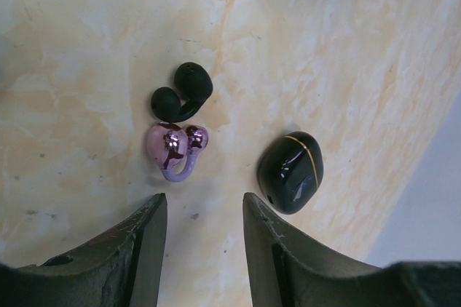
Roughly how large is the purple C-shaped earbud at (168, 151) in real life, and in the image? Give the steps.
Real span ≈ 2.3 cm
Endpoints: (147, 150), (197, 154)
Span in the image = √((197 − 147)² + (154 − 150)²) = 50 px
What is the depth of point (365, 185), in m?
0.344
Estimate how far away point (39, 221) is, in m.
0.116
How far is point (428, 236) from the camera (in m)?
0.461
